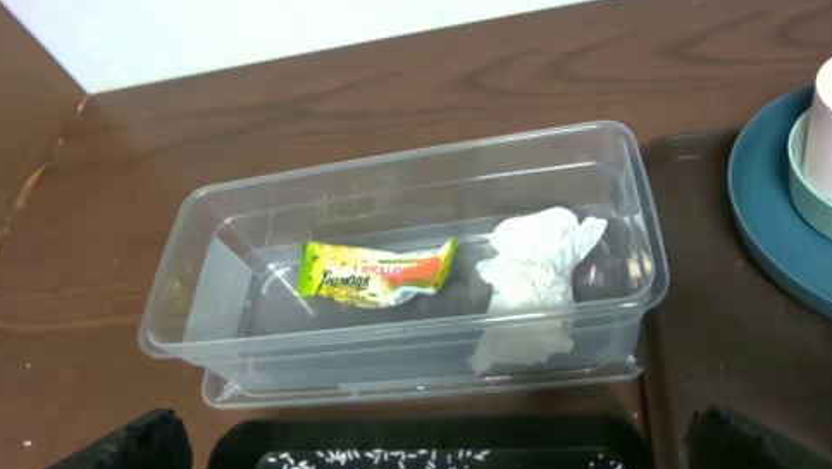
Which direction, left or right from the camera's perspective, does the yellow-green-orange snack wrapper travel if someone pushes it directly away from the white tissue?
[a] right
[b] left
b
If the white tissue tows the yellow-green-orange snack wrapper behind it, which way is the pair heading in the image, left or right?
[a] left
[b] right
b
